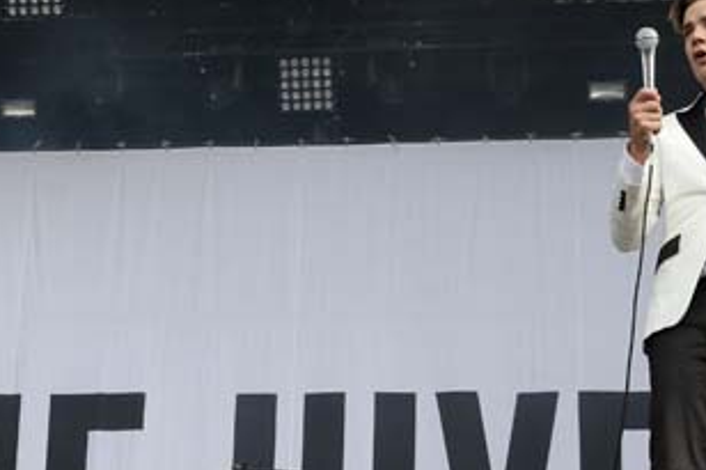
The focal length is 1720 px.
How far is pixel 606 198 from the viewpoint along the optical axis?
8398 millimetres

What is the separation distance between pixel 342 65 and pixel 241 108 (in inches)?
24.7

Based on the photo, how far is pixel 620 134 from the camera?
28.8 feet

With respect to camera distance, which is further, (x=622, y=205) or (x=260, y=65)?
(x=260, y=65)

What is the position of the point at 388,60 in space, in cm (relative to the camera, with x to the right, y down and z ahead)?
(18, -89, 881)

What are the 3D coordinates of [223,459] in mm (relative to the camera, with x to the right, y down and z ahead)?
(-615, 1066, 8142)

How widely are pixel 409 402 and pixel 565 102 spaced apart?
188 cm

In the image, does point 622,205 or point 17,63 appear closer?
point 622,205

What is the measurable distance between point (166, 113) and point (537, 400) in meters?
2.56

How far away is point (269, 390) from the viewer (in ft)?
27.1

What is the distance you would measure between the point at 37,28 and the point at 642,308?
10.9ft

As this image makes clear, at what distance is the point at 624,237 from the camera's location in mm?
3120

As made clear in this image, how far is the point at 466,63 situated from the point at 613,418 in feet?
6.59

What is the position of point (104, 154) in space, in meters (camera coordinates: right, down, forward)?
(-1.28, -0.41, 8.88)

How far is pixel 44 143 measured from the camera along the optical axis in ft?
30.3

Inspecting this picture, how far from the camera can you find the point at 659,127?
2881mm

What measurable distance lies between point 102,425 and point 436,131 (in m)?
2.34

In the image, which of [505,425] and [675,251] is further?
[505,425]

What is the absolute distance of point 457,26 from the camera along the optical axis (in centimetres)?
848

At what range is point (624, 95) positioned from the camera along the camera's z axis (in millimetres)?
8835

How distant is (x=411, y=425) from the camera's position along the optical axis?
812 cm
